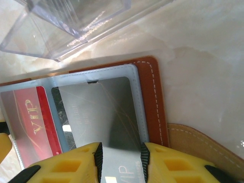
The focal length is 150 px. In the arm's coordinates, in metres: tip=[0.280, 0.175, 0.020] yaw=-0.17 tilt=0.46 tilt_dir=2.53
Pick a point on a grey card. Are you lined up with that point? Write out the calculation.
Grey card: at (103, 114)
Spot straight below the gripper: (127, 143)
Error right in the image ≈ -0.017 m
Error up in the image ≈ 0.018 m
Image right, in the arm's axes = (cos(yaw), sin(yaw)) = (cos(-0.17), sin(-0.17)) = (0.986, -0.169)
Image up, in the arm's axes = (-sin(yaw), cos(yaw)) = (0.169, 0.986)
Move = error right × image right + error up × image up = -0.017 × (0.986, -0.169) + 0.018 × (0.169, 0.986) = (-0.014, 0.021) m
Target = tip + move = (0.280, 0.175) + (-0.014, 0.021) = (0.266, 0.196) m
Distance to move = √((-0.014)² + 0.021²) = 0.025 m
Lined up (within 0.02 m)? 0.025 ≥ 0.02, so no
